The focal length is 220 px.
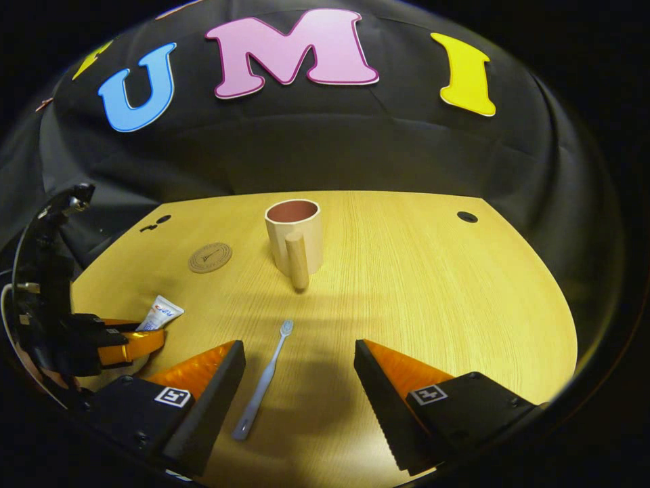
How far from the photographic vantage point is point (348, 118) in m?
0.403

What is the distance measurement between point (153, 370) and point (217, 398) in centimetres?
20.8

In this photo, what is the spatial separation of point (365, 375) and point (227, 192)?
2.047 feet

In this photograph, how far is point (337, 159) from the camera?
1.610 feet

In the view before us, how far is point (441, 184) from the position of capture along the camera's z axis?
512 mm

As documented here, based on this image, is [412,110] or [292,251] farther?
[412,110]

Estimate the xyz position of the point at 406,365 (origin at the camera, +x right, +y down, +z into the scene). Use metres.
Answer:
(0.050, 0.078, 0.102)

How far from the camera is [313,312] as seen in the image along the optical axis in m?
0.258

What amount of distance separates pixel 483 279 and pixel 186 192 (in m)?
0.794

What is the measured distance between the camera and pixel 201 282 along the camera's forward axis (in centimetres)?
30.7

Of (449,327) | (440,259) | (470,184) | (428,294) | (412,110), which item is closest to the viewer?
(449,327)

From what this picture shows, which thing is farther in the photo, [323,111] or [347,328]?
[323,111]

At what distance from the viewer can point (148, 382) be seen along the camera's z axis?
54 mm

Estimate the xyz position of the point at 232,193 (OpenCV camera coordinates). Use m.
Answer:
(-0.266, -0.171, 0.583)

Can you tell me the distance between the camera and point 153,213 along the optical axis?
0.589 metres

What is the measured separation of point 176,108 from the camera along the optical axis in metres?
0.337

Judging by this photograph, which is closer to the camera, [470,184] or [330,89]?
[330,89]

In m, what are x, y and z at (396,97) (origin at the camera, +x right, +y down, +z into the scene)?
(0.167, -0.355, 0.350)

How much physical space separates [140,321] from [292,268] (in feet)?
0.868

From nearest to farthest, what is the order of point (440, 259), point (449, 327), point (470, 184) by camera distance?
1. point (449, 327)
2. point (440, 259)
3. point (470, 184)

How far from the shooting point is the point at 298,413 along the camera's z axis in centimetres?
14.7

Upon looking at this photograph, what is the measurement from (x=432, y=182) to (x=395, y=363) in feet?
1.792

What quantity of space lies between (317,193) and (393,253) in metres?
0.305
